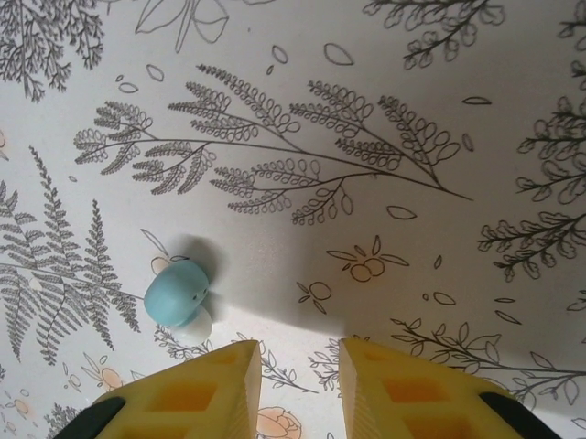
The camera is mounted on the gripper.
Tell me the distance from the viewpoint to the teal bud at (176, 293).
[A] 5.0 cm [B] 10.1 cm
[B]
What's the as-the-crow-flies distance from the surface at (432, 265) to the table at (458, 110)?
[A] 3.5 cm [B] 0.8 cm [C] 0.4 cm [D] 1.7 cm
[A]
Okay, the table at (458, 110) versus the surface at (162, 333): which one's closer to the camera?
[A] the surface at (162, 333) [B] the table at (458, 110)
[B]
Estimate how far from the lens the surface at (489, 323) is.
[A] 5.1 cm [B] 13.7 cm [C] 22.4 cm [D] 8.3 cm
[D]
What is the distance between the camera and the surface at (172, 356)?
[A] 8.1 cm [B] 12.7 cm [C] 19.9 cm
[B]
